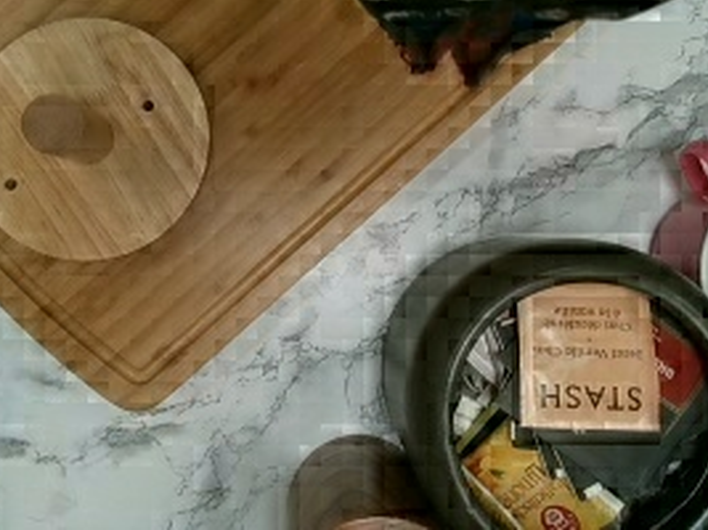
Prompt: Tell me which is smaller in real life, the tea container @ (x=576, y=393) or the round wooden lid.
Response: tea container

Prompt: To get to the round wooden lid, must the tea container @ (x=576, y=393) move right or left in the picture?
Response: left

Prompt: Toward which side of the frame must the round wooden lid be moved to get to the cutting board @ (x=285, y=94)? Say left or right.
Response: right

Prompt: To reach the tea container @ (x=576, y=393), which vertical direction in the picture must the round wooden lid travel?
Response: down

